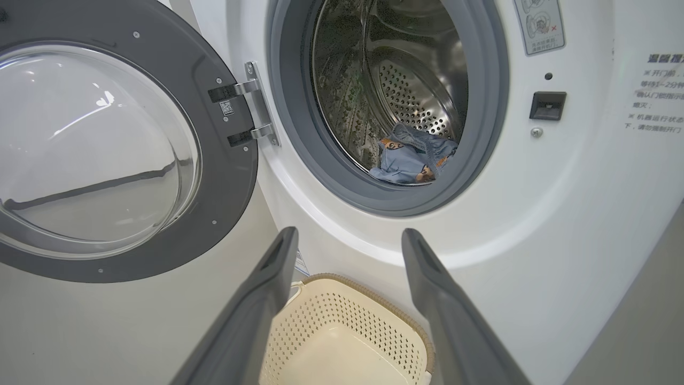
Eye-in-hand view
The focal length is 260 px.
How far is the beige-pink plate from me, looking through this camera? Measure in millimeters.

Not found.

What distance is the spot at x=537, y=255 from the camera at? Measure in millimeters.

237

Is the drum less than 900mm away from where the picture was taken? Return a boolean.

True

